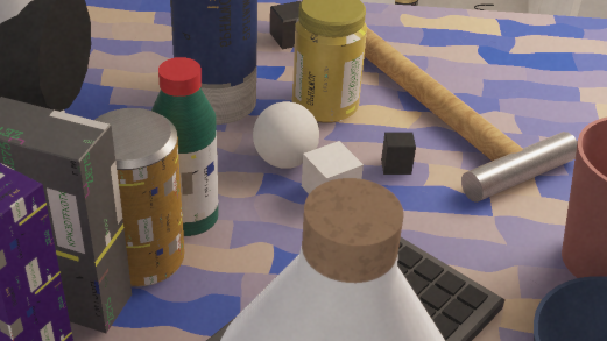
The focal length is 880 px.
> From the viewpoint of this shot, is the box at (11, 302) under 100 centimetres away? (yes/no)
Yes.
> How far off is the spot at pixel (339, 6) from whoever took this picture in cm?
Approximately 76.4 centimetres.
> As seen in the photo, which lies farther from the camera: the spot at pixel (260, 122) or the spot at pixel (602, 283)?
The farther one is the spot at pixel (260, 122).
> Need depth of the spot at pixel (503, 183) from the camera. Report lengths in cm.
About 73.3 centimetres.
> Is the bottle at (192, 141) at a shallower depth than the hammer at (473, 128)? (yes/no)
Yes.
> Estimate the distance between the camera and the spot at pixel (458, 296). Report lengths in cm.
The spot at pixel (458, 296) sits about 63.5 centimetres away.
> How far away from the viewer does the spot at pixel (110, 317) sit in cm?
61.3 centimetres.
